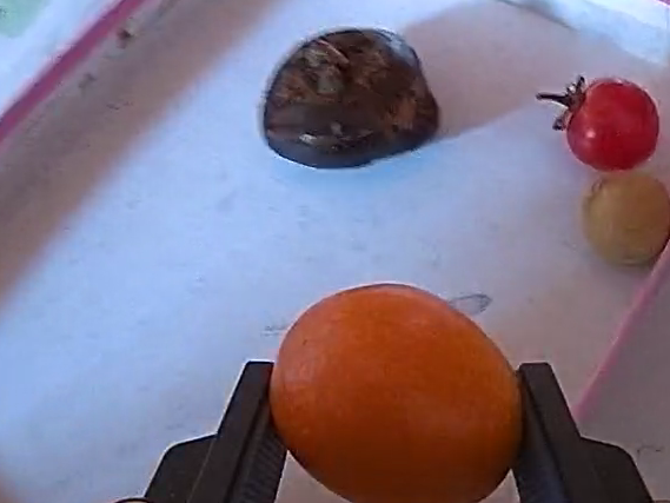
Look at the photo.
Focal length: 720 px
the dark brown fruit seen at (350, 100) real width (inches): 1.9
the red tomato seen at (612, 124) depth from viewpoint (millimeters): 184
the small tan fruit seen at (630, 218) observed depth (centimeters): 17.1
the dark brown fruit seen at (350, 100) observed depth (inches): 7.6
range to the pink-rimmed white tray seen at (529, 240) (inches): 7.5
